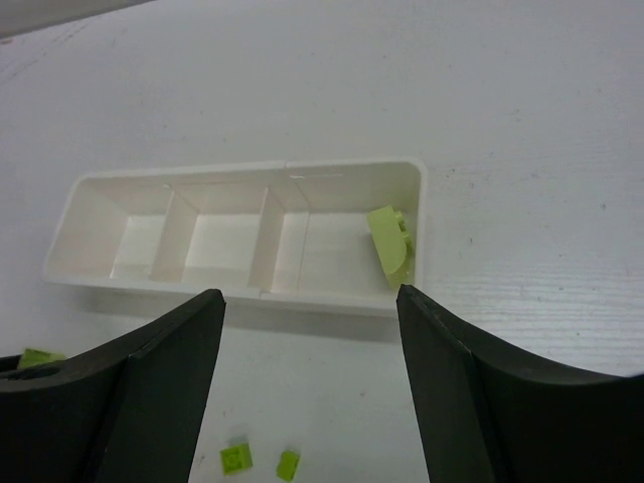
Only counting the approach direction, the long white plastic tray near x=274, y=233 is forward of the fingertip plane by 12.6 centimeters.
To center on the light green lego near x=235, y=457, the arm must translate left.
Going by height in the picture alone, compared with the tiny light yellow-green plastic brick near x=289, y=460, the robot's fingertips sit higher.
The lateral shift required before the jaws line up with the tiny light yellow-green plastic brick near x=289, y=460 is 1.8 centimeters to the left.
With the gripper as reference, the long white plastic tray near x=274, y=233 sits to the left.
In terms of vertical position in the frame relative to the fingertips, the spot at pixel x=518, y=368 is further down.
